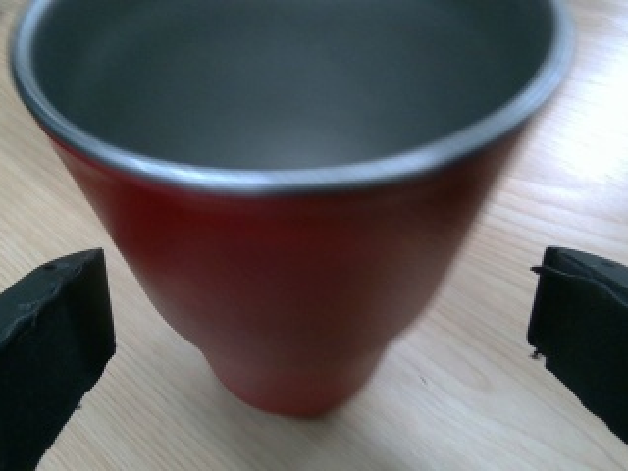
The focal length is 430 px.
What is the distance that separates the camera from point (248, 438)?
0.150 m

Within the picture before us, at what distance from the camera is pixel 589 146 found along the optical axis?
0.245 m

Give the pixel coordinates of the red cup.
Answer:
(291, 265)

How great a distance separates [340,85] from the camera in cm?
13.0

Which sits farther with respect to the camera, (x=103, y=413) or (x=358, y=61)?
(x=103, y=413)

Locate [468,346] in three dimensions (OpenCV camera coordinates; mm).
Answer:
(61, 44, 174)

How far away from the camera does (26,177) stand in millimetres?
223

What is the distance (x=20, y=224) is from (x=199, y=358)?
12.1cm

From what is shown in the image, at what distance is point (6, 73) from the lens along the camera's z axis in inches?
11.07

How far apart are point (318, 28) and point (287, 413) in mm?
126

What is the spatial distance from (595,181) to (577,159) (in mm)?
16

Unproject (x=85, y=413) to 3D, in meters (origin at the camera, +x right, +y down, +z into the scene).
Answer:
(-0.085, 0.066, 0.153)

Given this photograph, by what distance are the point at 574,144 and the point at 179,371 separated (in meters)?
0.237

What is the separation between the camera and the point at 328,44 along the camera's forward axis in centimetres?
12.6

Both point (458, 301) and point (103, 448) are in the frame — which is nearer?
point (103, 448)

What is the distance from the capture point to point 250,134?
133mm

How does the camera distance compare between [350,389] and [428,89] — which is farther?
[350,389]

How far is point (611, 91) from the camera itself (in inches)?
10.78
